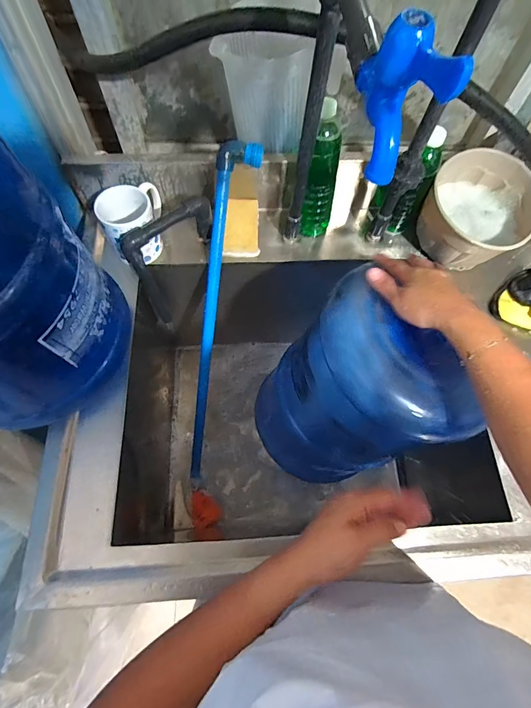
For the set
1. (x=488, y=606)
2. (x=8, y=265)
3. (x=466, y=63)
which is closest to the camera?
(x=466, y=63)

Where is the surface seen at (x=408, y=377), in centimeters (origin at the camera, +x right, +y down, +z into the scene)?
(15.9, 2.6, 40.1)

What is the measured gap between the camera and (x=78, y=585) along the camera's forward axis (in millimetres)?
417

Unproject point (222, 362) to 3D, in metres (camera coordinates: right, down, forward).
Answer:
(-0.105, 0.021, 0.891)

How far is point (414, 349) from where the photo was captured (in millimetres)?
424

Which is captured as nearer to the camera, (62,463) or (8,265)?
(8,265)

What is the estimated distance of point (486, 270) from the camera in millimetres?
852

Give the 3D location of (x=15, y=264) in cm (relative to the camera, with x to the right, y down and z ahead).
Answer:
(-20.9, -7.5, 30.3)

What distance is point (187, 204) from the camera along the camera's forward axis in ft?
1.78

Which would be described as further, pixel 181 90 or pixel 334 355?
pixel 181 90

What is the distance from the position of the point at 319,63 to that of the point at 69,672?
2.731 feet

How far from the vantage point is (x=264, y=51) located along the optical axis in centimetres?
53.3

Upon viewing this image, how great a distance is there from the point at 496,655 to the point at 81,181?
732mm

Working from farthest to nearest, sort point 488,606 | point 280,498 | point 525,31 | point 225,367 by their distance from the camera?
point 488,606
point 225,367
point 280,498
point 525,31

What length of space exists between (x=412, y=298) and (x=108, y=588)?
48.0 cm

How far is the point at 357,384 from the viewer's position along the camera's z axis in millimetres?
418

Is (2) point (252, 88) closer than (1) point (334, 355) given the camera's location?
No

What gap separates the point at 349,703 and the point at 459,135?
0.84 m

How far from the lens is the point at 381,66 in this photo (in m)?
0.22

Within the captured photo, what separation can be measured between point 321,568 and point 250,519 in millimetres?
487

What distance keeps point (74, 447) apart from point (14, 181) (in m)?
0.33

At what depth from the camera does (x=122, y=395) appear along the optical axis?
0.51 m

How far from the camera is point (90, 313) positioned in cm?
41.3
